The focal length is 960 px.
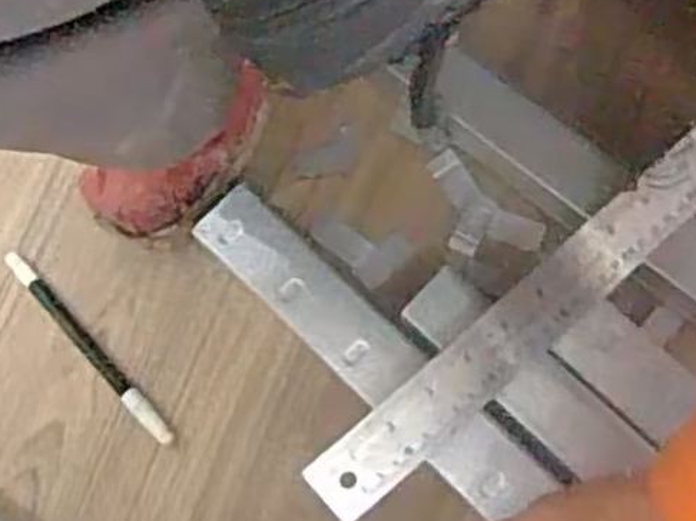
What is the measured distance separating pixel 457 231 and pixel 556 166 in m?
0.069

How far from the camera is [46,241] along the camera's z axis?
57.4 centimetres

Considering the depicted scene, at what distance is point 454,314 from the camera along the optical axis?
0.496 metres

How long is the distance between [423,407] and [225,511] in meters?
0.133

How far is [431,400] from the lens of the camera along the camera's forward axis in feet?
1.587

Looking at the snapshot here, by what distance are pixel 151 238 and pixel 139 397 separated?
8.9 cm

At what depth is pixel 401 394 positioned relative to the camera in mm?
479

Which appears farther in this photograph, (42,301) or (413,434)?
(42,301)

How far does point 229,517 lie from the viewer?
0.530 meters

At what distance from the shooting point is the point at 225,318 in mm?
555

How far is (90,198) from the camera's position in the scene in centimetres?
56.3

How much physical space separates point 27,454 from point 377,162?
0.846 ft

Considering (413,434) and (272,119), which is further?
(272,119)

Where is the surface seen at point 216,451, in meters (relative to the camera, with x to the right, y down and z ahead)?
(-0.072, 0.106, 0.539)

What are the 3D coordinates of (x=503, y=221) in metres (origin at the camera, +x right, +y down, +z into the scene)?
(0.090, -0.023, 0.553)

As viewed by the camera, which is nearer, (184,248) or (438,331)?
(438,331)

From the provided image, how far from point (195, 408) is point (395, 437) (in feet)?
0.421

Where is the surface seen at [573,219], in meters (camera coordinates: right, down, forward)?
(0.127, -0.023, 0.538)

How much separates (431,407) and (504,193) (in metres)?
0.144

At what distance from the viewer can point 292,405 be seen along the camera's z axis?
54.3 cm

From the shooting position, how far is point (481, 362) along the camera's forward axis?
488 mm
